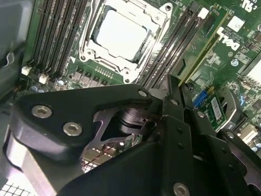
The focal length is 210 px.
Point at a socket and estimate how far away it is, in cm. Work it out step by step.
Position in the image: (124, 29)
Edge pixels: (89, 13), (155, 47)
Apparent size = √((155 − 89)² + (47 − 13)²) = 74 px
Actual size ≈ 7.4 cm
Distance = focal length × actual size ÷ apparent size = 210 × 7.4 ÷ 74 = 21.0 cm
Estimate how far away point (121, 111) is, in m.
0.109
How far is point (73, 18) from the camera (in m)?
0.213
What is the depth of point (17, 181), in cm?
7.7
